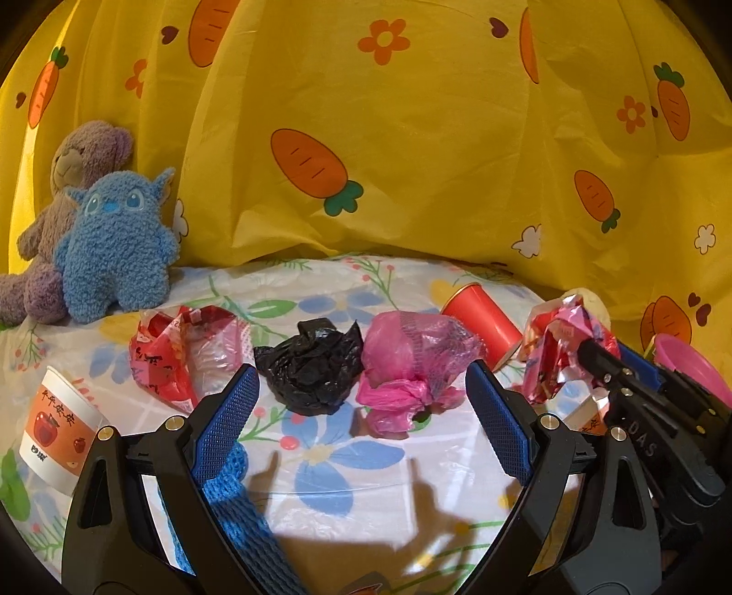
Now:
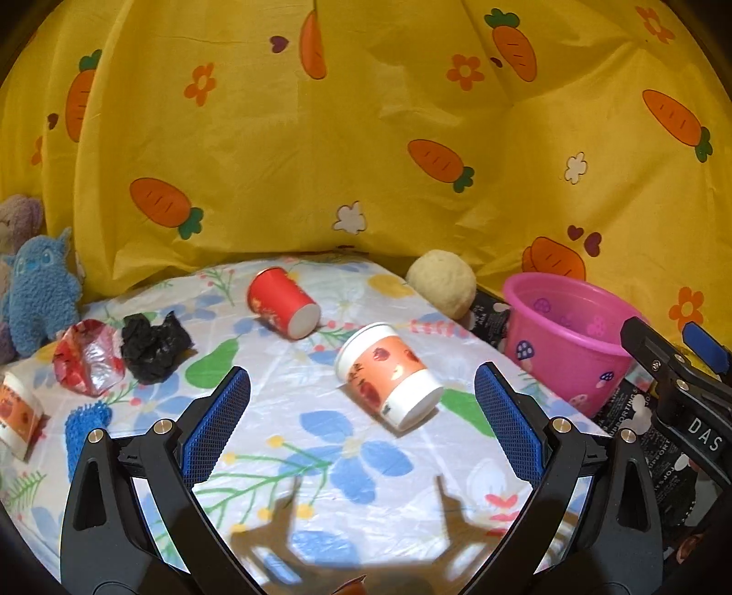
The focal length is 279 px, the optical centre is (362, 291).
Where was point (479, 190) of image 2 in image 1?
[619, 234]
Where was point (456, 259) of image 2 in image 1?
[600, 303]
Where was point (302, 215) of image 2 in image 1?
[486, 224]
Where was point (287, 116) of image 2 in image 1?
[501, 112]
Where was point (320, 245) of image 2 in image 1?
[488, 259]
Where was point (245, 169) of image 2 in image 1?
[437, 154]
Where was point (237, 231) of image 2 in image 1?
[404, 222]
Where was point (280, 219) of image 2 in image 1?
[461, 221]
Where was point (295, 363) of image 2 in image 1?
hidden
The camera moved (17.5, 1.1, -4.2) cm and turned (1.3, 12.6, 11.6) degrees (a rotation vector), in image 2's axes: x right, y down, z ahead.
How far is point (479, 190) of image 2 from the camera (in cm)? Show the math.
In image 1: (619, 234)
Lens distortion: too large to triangulate
Depth ≈ 58.7 cm
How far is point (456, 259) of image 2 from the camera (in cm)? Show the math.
In image 1: (600, 303)
Lens distortion: too large to triangulate
Depth ≈ 52.0 cm
